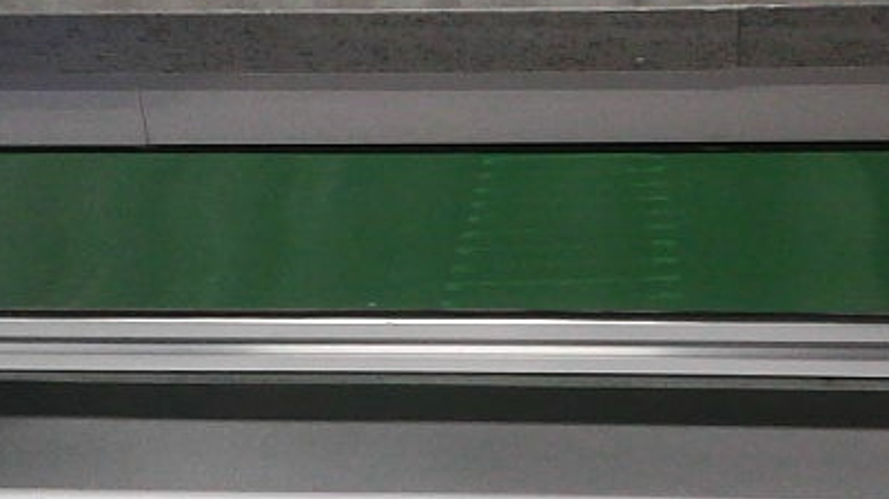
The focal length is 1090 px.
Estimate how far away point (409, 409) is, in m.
0.427
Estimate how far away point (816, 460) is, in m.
0.393
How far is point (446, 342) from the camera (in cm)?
36.7
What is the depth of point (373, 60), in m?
0.668
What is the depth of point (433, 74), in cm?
68.2
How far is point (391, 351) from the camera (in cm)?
36.7
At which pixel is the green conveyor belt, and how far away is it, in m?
(799, 231), 0.405 m
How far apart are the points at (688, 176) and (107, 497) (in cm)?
25.6
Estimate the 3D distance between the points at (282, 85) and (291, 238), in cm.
30.3
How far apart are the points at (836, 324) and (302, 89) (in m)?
0.438
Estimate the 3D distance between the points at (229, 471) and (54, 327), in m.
0.078
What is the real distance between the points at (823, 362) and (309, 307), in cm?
17.1
